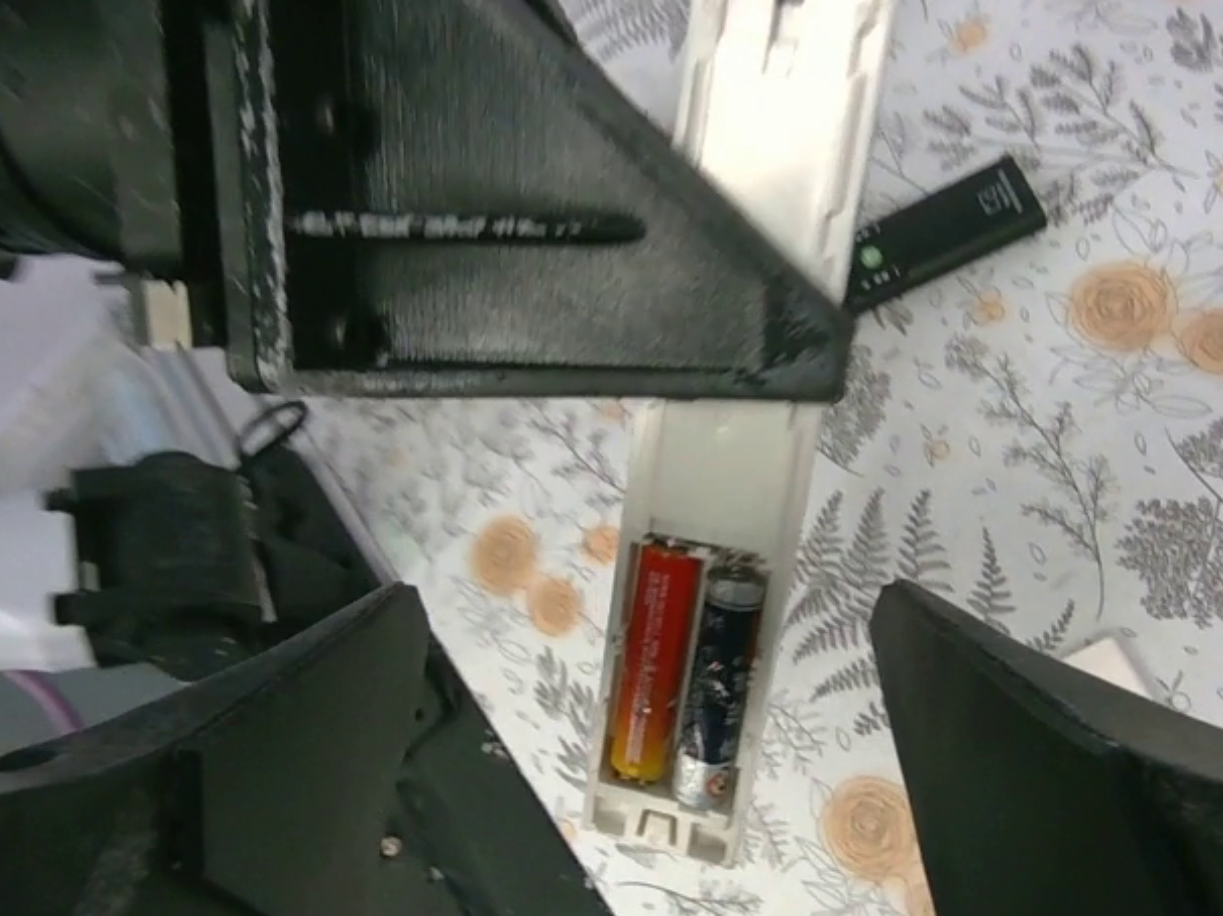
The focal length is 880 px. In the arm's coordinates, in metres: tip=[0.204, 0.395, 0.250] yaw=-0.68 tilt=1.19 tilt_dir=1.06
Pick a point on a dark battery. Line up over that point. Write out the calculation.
Dark battery: at (735, 586)
Spot straight below the gripper: (647, 601)
Error right in the picture ≈ 0.016 m
Error up in the picture ≈ 0.001 m
Picture right, in the arm's axes = (cos(yaw), sin(yaw)) = (cos(-0.68), sin(-0.68)) = (0.778, -0.629)
Picture up, in the arm's axes = (-sin(yaw), cos(yaw)) = (0.629, 0.778)
Move = error right · picture right + error up · picture up = 0.016 · (0.778, -0.629) + 0.001 · (0.629, 0.778) = (0.013, -0.009) m
Goal = tip + move = (0.204, 0.395) + (0.013, -0.009) = (0.217, 0.386) m
Distance to move = √(0.013² + (-0.009)²) = 0.016 m
Already lined up (within 0.02 m)? 0.016 < 0.02, so yes
